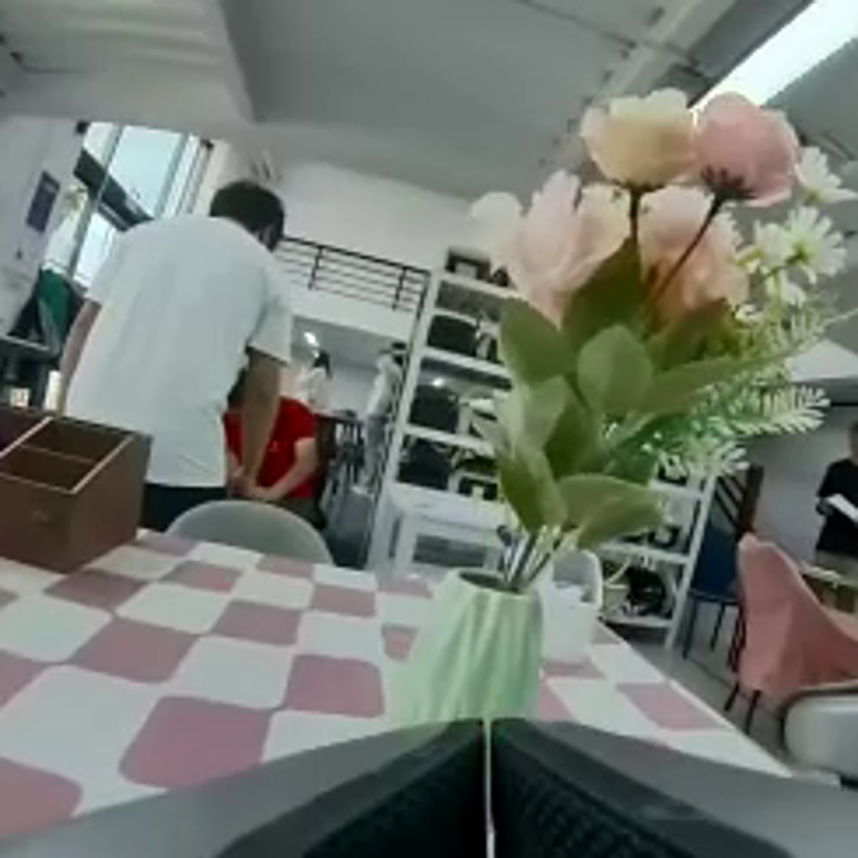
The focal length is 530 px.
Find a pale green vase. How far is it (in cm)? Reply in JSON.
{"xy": [478, 653], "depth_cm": 17.9}
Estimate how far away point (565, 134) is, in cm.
277.0
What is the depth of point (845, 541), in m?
3.007
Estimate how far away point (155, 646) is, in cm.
31.0
